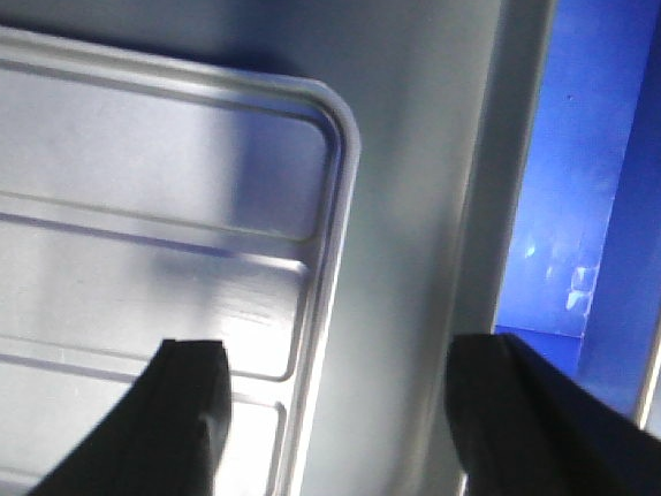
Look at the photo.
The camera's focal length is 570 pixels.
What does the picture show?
A close view of a ridged silvery panel beside a grey surface and a blue area, with two dark gripper fingers at the bottom.
Check if the spot at (x=356, y=155) is closer to camera than the spot at (x=478, y=342).
nope
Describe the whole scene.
A silvery panel with raised ridges and a rounded corner fills the left side, with a plain grey surface around it. A bright blue surface with shiny highlights runs along the right. Two dark, blurry gripper fingers reach in from the bottom edge.
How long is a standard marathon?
About 42.2 kilometres
Find the distance between the spot at (x=499, y=22) and the camera.
approx. 166 millimetres
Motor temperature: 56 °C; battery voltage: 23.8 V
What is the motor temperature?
The motor temperature is 56 °C.
Can you measure the spot at pixel (x=137, y=192) to the spot at (x=356, y=155)?
approx. 63 millimetres
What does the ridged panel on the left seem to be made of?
It seems to be made of smooth, shiny metal.
Tell me the distance from the camera to the spot at (x=273, y=150).
approx. 157 millimetres
